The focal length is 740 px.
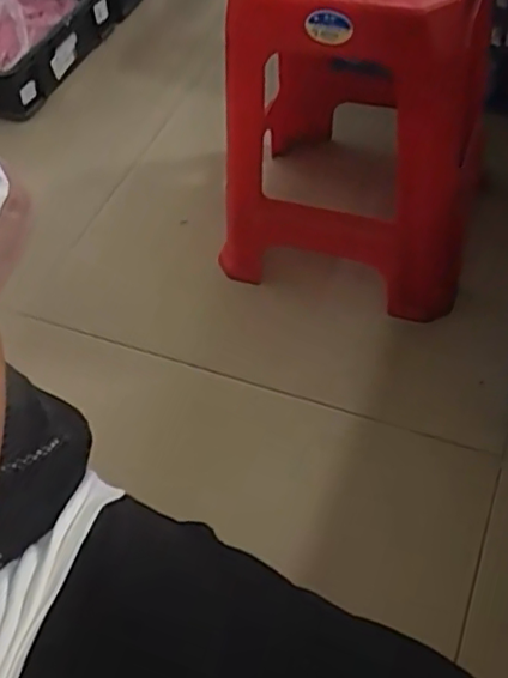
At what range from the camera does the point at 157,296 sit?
146.3 centimetres

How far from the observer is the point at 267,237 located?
4.031ft

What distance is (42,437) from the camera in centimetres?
34.8

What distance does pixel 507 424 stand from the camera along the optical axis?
1064 mm

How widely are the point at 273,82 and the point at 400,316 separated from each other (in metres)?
0.479

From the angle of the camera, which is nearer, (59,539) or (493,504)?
(59,539)

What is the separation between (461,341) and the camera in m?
1.178

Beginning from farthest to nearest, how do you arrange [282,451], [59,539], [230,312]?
1. [230,312]
2. [282,451]
3. [59,539]

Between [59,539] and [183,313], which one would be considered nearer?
[59,539]

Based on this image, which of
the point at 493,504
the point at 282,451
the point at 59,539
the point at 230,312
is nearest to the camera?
the point at 59,539

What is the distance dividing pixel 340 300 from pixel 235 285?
21.3cm

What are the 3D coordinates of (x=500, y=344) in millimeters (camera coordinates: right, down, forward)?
(386, 8, 1154)

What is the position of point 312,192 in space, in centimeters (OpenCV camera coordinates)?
(11.8, -29.9, 149.5)

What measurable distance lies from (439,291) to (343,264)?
183 mm

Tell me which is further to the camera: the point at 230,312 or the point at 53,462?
the point at 230,312

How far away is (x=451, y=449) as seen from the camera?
105.3 cm

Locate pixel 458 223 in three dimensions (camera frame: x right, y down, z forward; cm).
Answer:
(36.2, -20.5, 130.0)

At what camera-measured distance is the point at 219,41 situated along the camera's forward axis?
1.786 m

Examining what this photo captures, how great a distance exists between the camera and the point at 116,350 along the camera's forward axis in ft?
3.975

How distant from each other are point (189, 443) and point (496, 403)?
0.484 meters

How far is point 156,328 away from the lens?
1.455 m

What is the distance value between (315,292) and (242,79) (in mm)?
372

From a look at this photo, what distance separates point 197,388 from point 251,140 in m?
0.396
